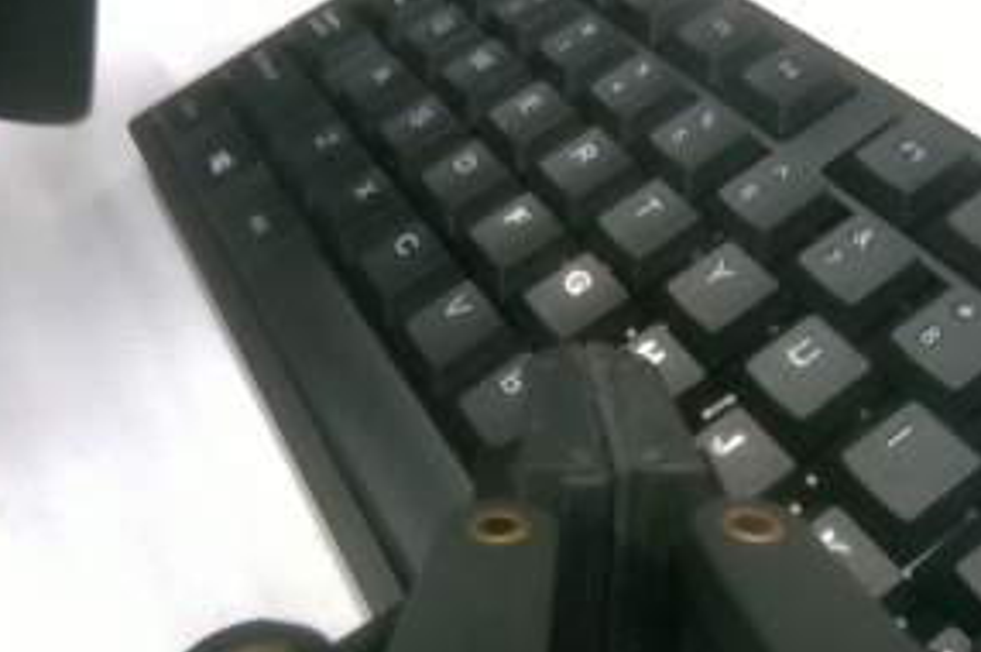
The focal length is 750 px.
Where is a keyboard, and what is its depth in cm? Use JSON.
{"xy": [536, 156], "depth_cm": 14.7}
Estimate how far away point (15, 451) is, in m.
0.158
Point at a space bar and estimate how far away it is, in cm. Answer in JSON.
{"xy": [389, 447], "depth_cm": 12.1}
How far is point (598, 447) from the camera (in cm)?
7.7
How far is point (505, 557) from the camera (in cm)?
6.2
